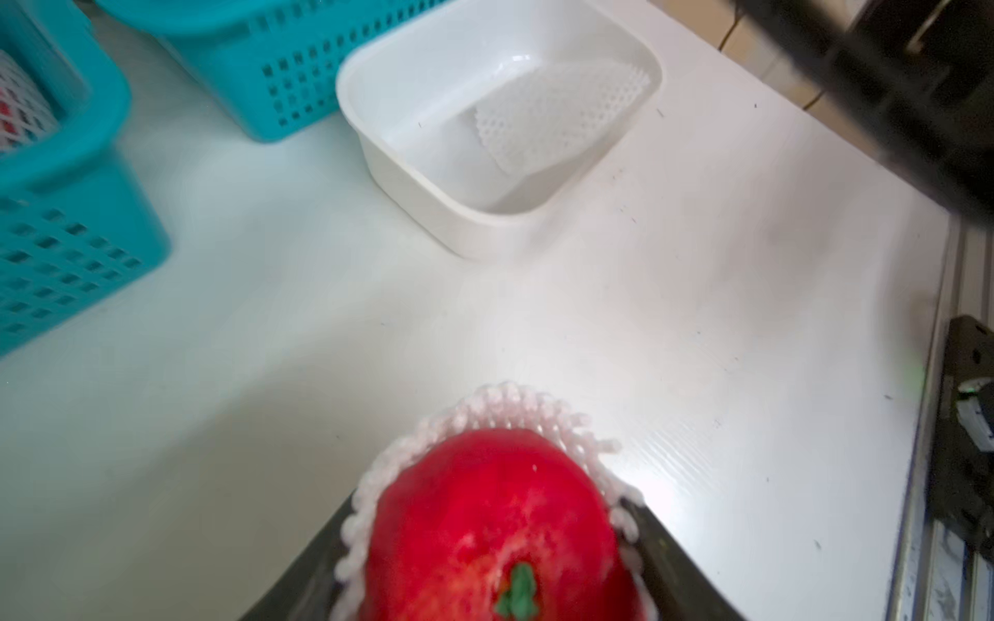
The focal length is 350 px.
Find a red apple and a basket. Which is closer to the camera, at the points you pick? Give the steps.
Red apple: pixel (495, 542), depth ~ 6.6 cm
Basket: pixel (84, 184), depth ~ 14.1 cm
Compare the depths: 6.6 < 14.1
Closer to the camera: red apple
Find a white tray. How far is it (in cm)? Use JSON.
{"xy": [415, 80], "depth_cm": 26.6}
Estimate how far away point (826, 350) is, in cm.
28.2
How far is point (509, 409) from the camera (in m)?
0.089
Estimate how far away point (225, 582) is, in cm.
16.4
